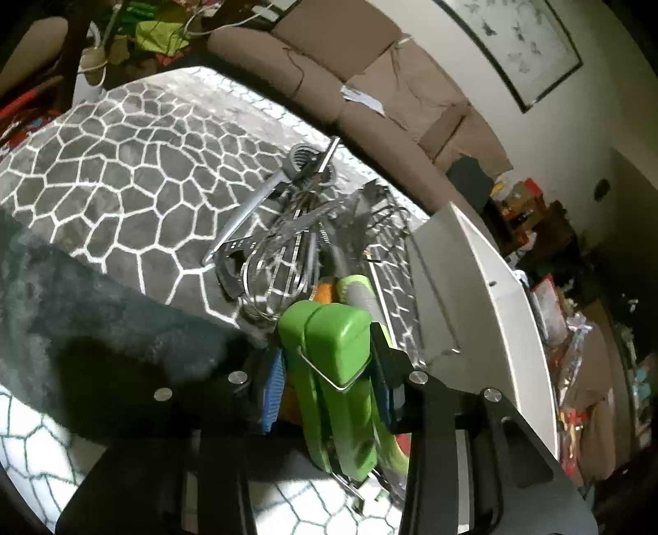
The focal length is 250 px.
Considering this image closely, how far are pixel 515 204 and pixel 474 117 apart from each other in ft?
2.895

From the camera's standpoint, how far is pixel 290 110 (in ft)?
2.531

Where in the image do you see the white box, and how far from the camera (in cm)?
[506, 296], 46.6 cm

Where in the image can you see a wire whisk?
(280,268)

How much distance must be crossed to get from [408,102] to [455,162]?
479 millimetres

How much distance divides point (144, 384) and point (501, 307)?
2.009 feet

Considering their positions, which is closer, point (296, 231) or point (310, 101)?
point (296, 231)

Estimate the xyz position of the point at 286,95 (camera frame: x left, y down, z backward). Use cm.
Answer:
(14.3, -58.8, -72.5)

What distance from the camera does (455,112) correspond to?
1.204 meters

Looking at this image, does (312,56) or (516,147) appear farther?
(516,147)

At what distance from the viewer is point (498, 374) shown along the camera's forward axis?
0.177 meters

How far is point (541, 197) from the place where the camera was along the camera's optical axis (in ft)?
5.017

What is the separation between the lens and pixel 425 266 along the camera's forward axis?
12.98 inches

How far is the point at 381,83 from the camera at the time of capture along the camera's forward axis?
103.8 cm

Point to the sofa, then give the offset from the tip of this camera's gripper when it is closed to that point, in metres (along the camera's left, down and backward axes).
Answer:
[370, 70], offset (-0.221, -1.034, -0.874)

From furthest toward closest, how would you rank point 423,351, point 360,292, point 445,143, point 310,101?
point 445,143, point 310,101, point 423,351, point 360,292

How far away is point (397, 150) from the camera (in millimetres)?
913

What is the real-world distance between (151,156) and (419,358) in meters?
0.338

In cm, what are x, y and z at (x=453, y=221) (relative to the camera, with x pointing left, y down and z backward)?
(-17.3, -6.1, -31.5)

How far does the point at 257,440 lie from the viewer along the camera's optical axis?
119 millimetres
